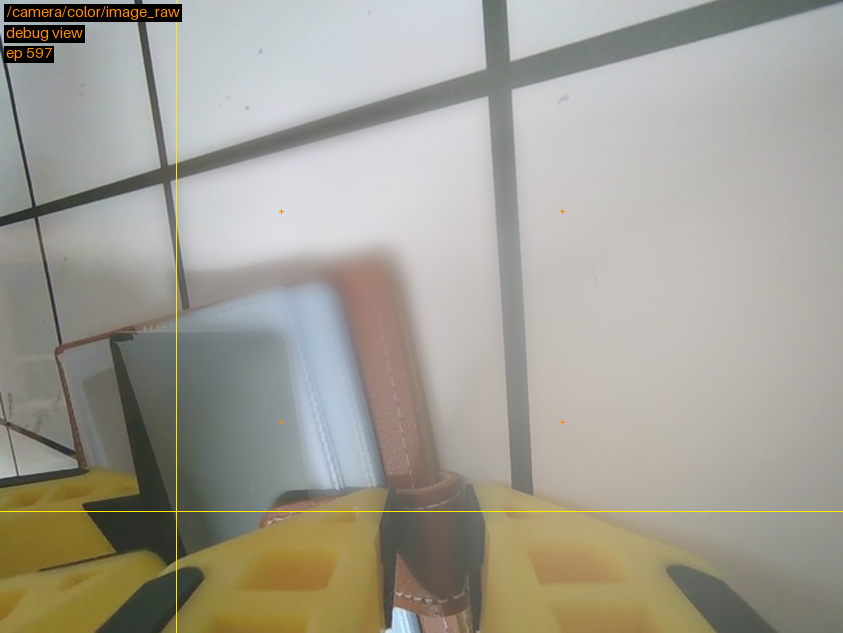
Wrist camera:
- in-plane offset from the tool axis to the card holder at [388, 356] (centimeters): left by 0.8, up by 2.5
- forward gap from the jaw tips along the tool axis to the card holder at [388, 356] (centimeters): 1.4
